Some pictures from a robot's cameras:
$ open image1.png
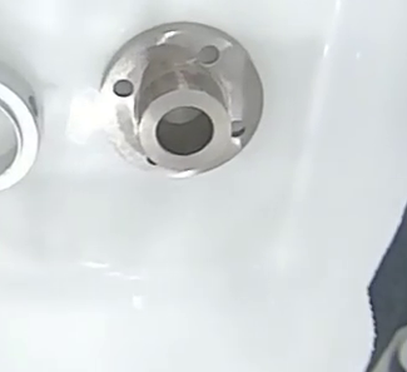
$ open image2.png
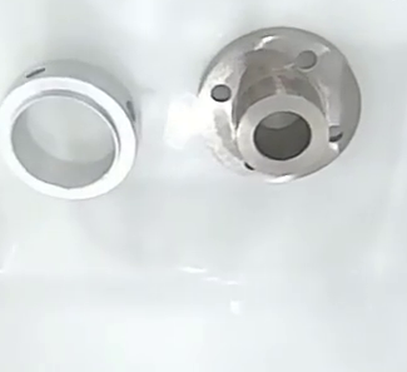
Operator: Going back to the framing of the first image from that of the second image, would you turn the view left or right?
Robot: Right.
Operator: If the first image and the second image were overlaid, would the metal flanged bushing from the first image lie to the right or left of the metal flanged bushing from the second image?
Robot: Left.
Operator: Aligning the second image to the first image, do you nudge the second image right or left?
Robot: Left.
